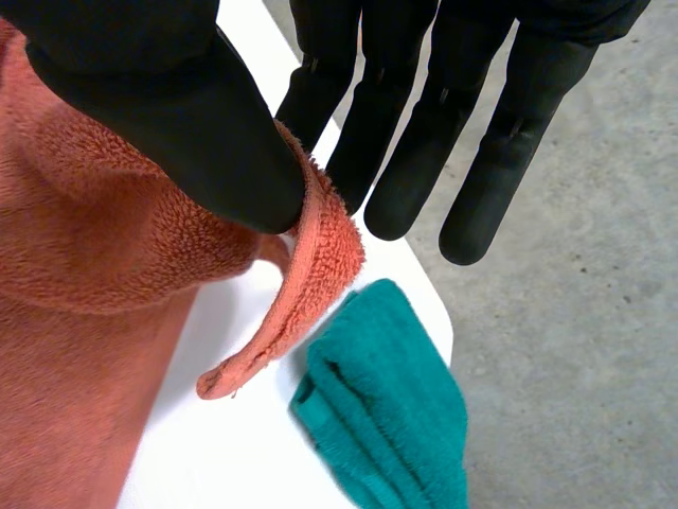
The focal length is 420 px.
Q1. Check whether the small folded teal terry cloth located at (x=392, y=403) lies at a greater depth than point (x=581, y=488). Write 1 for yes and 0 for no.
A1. 0

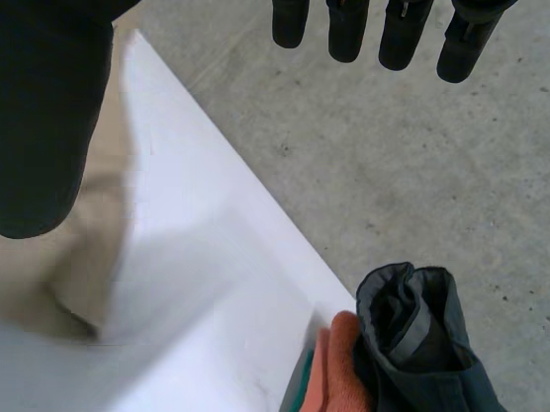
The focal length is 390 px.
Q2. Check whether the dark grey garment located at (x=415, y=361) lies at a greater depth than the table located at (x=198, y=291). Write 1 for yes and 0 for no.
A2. 0

